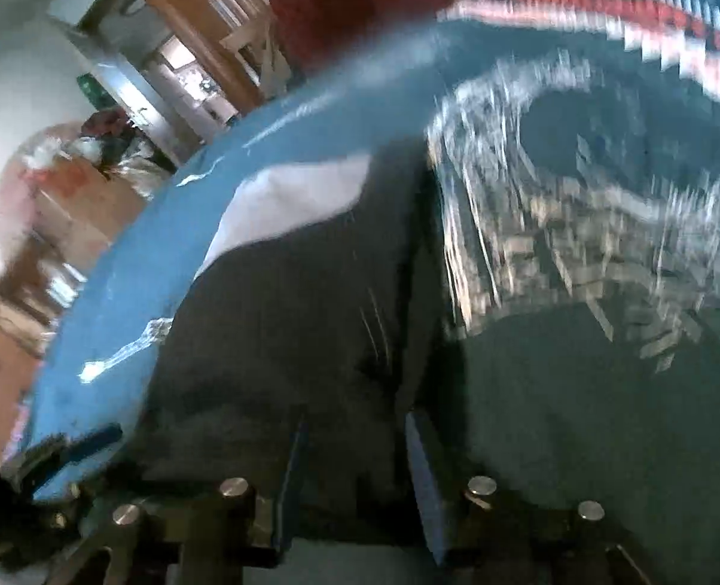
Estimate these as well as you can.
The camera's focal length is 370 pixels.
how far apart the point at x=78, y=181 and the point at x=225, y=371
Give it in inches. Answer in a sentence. The direct distance between the point at x=78, y=181 and the point at x=225, y=371 works out to 76.7 inches.
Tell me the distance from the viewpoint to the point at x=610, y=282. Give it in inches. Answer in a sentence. From where the picture was taken, the point at x=610, y=282 is about 5.2 inches away.
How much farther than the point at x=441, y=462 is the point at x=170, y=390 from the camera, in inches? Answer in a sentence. The distance from the camera to the point at x=170, y=390 exceeds that to the point at x=441, y=462 by 5.2 inches.
